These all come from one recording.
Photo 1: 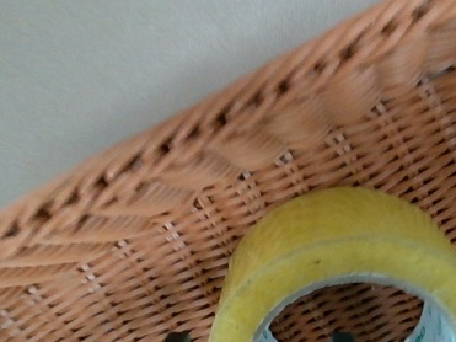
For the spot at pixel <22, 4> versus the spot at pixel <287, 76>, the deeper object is the spot at pixel <22, 4>.
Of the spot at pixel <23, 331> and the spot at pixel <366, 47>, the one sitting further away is the spot at pixel <23, 331>.
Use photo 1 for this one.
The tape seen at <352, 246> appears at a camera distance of 15.4 cm.
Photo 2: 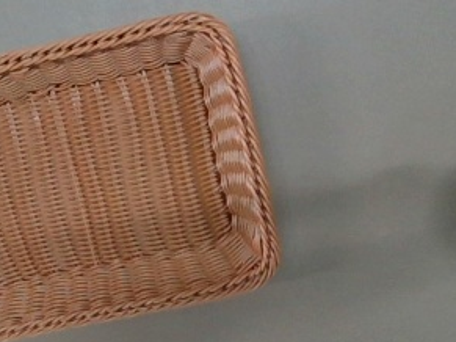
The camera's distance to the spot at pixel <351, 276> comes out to 60.5 cm.
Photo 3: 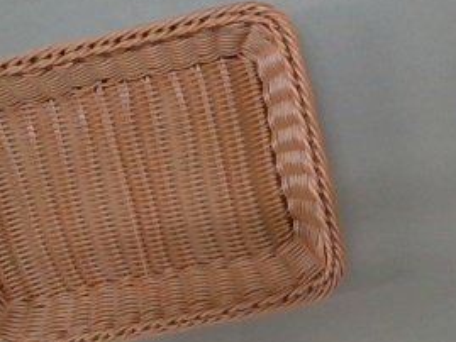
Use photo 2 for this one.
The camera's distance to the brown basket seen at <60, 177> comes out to 56.8 cm.
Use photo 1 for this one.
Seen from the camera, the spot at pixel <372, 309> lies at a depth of 21.8 cm.
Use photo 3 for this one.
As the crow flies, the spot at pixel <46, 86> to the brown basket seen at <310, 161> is 22.7 cm.
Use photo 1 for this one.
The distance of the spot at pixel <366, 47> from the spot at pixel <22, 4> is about 14.2 cm.
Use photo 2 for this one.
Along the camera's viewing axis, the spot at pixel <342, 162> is 58.7 cm out.
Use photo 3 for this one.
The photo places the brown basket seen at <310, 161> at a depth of 52.0 cm.
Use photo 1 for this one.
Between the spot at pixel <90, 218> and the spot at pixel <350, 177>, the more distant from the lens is the spot at pixel <350, 177>.
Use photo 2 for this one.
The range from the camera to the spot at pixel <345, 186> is 59.1 cm.
